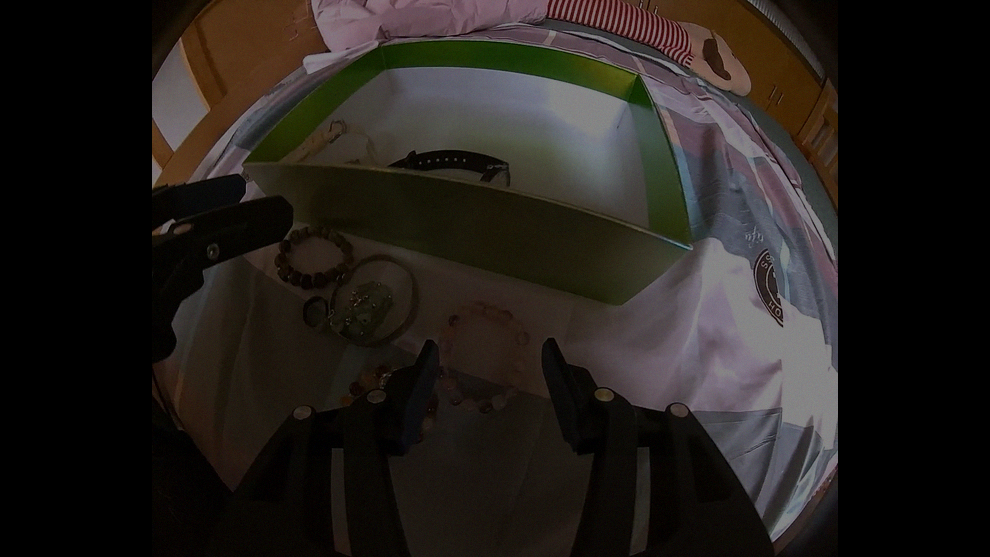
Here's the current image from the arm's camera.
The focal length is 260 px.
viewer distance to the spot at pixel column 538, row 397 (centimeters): 13.1
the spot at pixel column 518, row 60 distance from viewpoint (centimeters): 19.1
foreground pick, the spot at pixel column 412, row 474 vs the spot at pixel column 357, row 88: spot at pixel column 412, row 474
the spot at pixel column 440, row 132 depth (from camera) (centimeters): 21.7
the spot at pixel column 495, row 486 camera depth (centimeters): 11.0
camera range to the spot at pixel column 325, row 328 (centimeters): 14.4
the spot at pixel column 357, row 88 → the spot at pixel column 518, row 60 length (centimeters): 16.9
